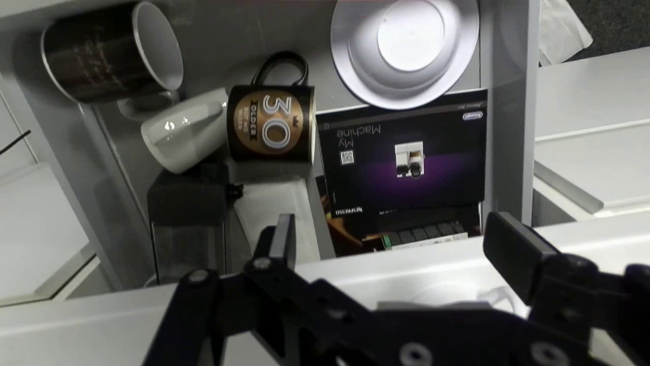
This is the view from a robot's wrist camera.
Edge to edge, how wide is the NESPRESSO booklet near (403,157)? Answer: around 5.3 inches
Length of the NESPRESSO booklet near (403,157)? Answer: around 8.2 inches
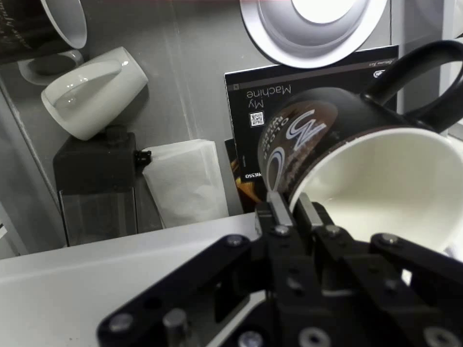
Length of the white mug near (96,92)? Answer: around 4.2 inches
